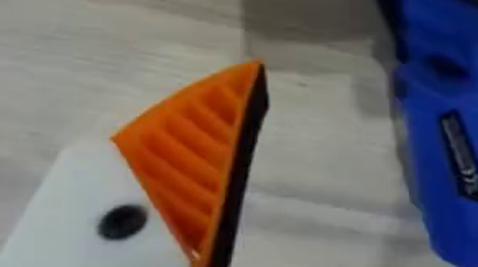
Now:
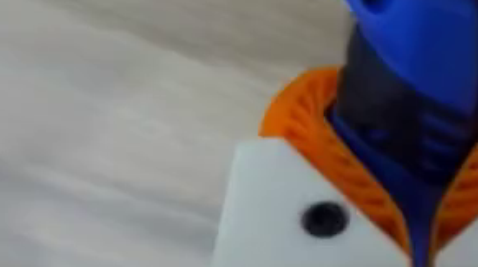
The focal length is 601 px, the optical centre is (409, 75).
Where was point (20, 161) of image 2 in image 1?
[42, 155]
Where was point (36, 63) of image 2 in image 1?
[55, 49]
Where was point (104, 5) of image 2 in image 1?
out of view
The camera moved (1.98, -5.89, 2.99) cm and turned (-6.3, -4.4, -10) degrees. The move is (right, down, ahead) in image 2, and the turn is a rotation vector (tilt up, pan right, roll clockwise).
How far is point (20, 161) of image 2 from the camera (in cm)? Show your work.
Same point in image 1: (42, 155)
Lens distortion: small
Without the rotation = (42, 155) rotated by (6.3, 4.4, 10) degrees = (101, 29)
Shift in y = 29 − 161 = -132 px
Pixels from centre = 29 − 75 = -46 px
Depth = (focal length × move down − pixels from centre × move ahead) ÷ shift = (601 × (-5.89) − (-46) × 2.99) ÷ (-132) = (-3539.89 − (-137.54)) ÷ (-132) = -3402.35 ÷ (-132) = 25.8 cm
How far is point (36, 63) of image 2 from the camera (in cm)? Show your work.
Same point in image 1: (55, 49)
Lens distortion: small
Without the rotation = (55, 49) rotated by (6.3, 4.4, 10) degrees = (125, -71)
Shift in y = -71 − 63 = -134 px
Pixels from centre = -71 − 75 = -146 px
Depth = (focal length × move down − pixels from centre × move ahead) ÷ shift = (601 × (-5.89) − (-146) × 2.99) ÷ (-134) = (-3539.89 − (-436.54)) ÷ (-134) = -3103.35 ÷ (-134) = 23.2 cm
